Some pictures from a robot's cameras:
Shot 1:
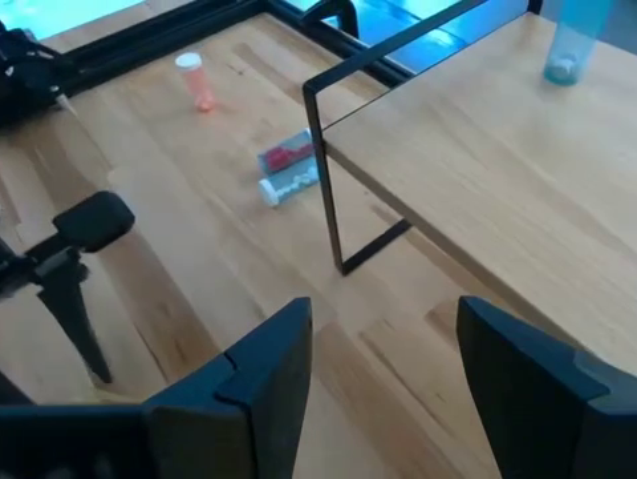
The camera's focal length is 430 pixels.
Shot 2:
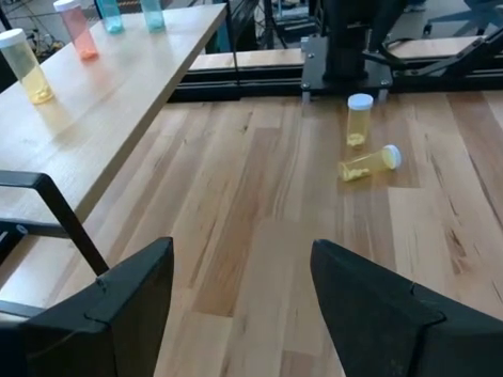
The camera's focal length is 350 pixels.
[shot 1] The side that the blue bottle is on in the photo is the right.
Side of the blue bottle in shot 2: left.
